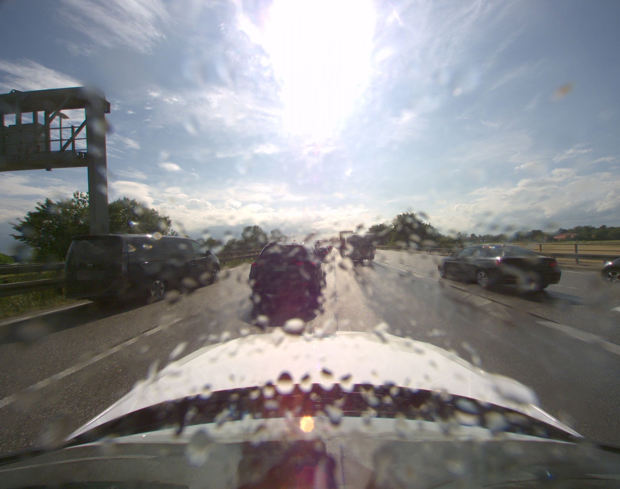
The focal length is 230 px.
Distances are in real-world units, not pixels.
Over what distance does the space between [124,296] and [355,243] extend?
14552mm

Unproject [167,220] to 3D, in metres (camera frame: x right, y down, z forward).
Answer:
(-28.40, -4.38, 44.93)

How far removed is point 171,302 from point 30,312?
3237 millimetres

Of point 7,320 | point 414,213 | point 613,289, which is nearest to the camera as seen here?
point 7,320

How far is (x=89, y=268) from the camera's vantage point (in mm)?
5479

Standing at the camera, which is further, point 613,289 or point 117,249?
point 613,289

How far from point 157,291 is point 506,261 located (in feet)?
32.6

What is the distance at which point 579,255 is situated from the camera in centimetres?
1269

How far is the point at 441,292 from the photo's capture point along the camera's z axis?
6975 millimetres

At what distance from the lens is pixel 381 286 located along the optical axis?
8.30 meters

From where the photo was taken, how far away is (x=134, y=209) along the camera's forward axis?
36367 millimetres

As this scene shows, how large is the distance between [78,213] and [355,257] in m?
40.4

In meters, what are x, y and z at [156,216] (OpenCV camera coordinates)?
(-26.52, -4.36, 39.05)

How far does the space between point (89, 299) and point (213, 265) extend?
4370 millimetres

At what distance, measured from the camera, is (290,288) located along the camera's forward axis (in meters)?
5.41

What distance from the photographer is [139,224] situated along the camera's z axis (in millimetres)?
35614

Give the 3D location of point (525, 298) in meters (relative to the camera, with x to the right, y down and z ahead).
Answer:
(5.53, 1.43, 6.08)

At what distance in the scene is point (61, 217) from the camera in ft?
96.3

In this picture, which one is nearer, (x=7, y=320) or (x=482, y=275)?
(x=7, y=320)

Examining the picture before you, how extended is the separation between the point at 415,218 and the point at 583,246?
135ft

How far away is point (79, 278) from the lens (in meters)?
5.46

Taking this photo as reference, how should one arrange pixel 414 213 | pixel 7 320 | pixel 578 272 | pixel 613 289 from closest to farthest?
1. pixel 7 320
2. pixel 613 289
3. pixel 578 272
4. pixel 414 213

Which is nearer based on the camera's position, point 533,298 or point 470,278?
point 533,298
